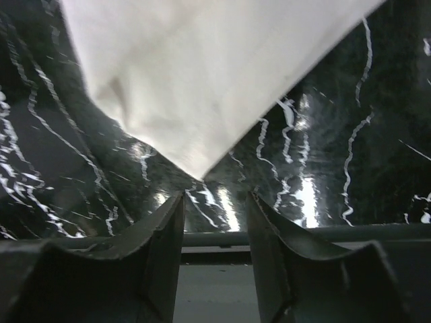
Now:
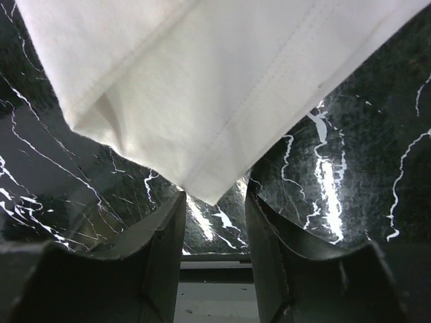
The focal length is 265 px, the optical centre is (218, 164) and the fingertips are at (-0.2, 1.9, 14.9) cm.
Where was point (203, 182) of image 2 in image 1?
[193, 159]
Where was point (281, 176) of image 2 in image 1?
[257, 155]
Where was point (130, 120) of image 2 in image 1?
[136, 100]
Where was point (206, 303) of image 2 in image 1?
[186, 287]
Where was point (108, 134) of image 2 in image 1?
[118, 111]
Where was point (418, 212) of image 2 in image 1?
[366, 190]
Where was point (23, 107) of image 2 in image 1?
[45, 87]
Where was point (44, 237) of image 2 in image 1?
[38, 216]
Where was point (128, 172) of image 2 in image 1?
[128, 150]
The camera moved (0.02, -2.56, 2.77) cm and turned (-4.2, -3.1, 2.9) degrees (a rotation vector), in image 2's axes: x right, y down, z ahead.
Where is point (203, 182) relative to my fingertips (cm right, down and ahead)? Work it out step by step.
In image 1: (193, 159)
Lens distortion: small
Without the rotation = (193, 159) rotated by (4.2, 3.1, -2.9) degrees = (207, 140)
Parallax in y = 140 - 182 = -42 px
Pixels from centre = 140 - 164 = -24 px
Depth = (focal length * move down - pixels from centre * move ahead) / parallax = (265 * (-2.56) - (-24) * 2.77) / (-42) = (-678.4 - (-66.48)) / (-42) = -611.92 / (-42) = 14.6 cm
Right of the camera = (x - centre x) * depth / focal length = (203 - 218) * 14.6 / 265 = -0.8 cm
Down from the camera = (y - centre y) * depth / focal length = (182 - 164) * 14.6 / 265 = 1.0 cm
Offset = (right, down, depth) - fingertips = (-0.8, 1.0, 14.6) - (-0.2, 1.9, 14.9) = (-0.6, -0.9, -0.3) cm
Would the fingertips close on that exact spot? maybe
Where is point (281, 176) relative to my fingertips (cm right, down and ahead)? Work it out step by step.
In image 1: (257, 155)
Lens distortion: small
Without the rotation = (257, 155) rotated by (4.2, 3.1, -2.9) degrees = (271, 133)
Parallax in y = 133 - 176 = -43 px
Pixels from centre = 133 - 164 = -31 px
Depth = (focal length * move down - pixels from centre * move ahead) / parallax = (265 * (-2.56) - (-31) * 2.77) / (-43) = (-678.4 - (-85.87)) / (-43) = -592.53 / (-43) = 13.8 cm
Right of the camera = (x - centre x) * depth / focal length = (281 - 218) * 13.8 / 265 = 3.3 cm
Down from the camera = (y - centre y) * depth / focal length = (176 - 164) * 13.8 / 265 = 0.6 cm
Offset = (right, down, depth) - fingertips = (3.3, 0.6, 13.8) - (-0.2, 1.9, 14.9) = (3.5, -1.3, -1.1) cm
Would the fingertips close on that exact spot? maybe
